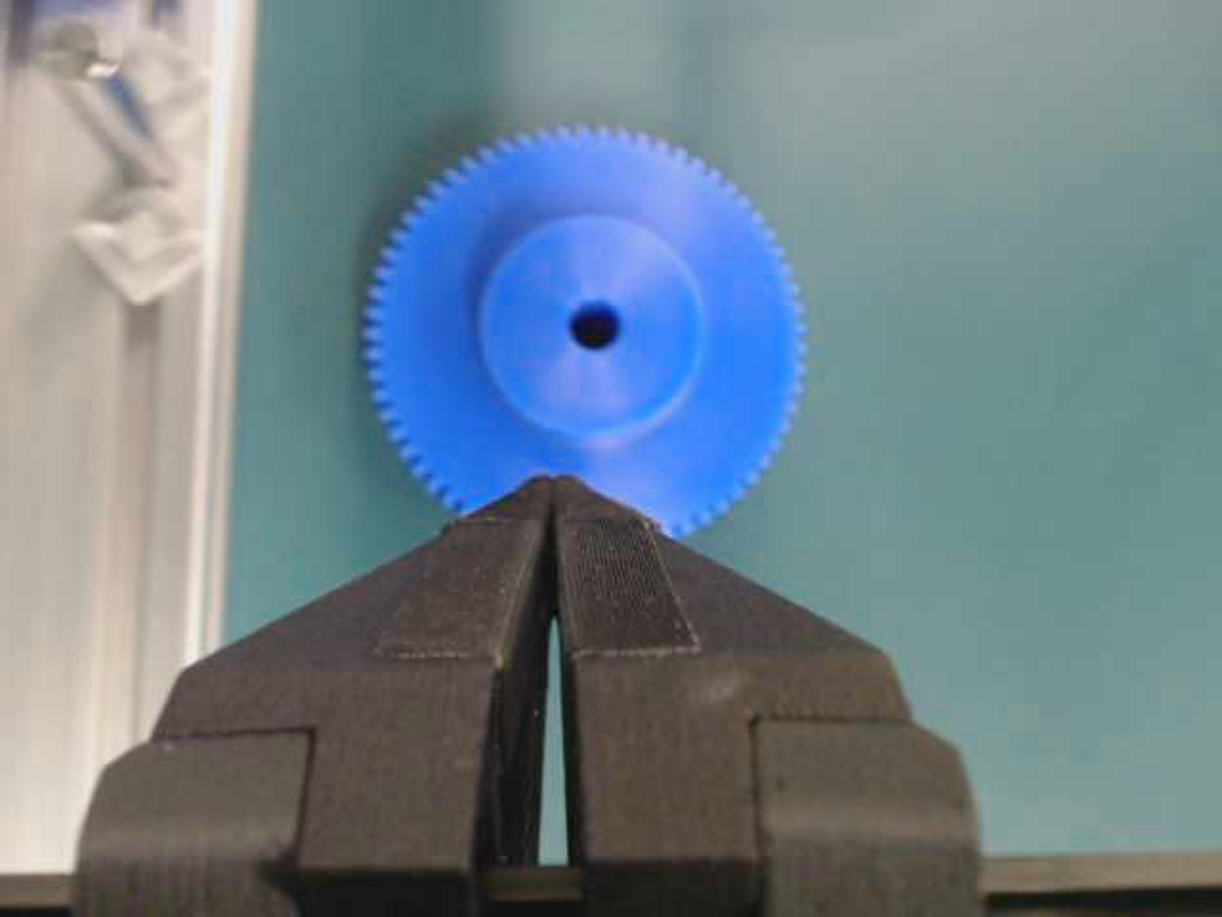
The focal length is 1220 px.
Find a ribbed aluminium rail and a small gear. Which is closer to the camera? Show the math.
Ribbed aluminium rail: pixel (96, 575), depth ≈ 25.9 cm
Small gear: pixel (587, 331), depth ≈ 28.8 cm
Depths: 25.9 < 28.8
Closer to the camera: ribbed aluminium rail
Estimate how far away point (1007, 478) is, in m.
0.309
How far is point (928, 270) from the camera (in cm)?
31.5
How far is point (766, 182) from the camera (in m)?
0.313
